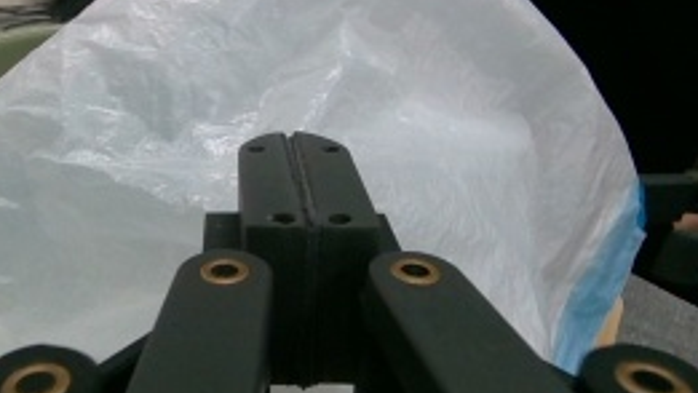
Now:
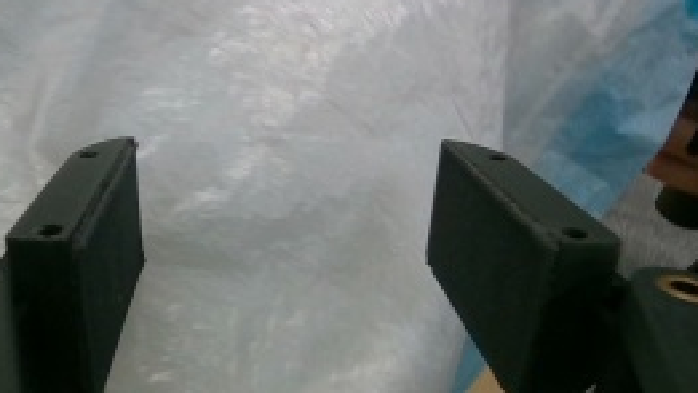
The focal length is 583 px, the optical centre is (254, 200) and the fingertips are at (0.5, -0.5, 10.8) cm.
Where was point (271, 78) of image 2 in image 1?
[431, 157]
